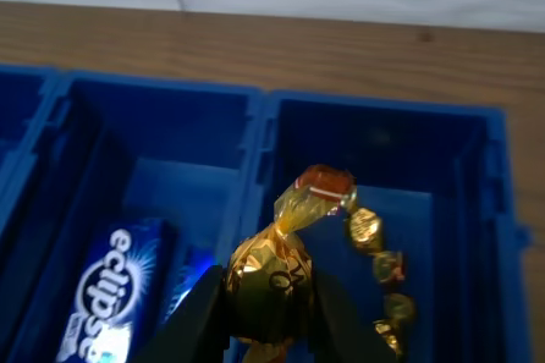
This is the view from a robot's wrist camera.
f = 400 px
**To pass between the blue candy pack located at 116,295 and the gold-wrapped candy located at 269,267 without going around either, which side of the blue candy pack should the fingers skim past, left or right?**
right

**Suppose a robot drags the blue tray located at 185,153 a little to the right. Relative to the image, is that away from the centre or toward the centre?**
toward the centre

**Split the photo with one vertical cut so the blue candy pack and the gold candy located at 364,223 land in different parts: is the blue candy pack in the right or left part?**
left

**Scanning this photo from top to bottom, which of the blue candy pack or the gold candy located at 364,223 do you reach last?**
the blue candy pack

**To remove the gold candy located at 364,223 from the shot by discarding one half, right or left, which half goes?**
right

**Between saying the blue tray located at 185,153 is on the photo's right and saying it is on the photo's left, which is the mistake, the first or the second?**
the first

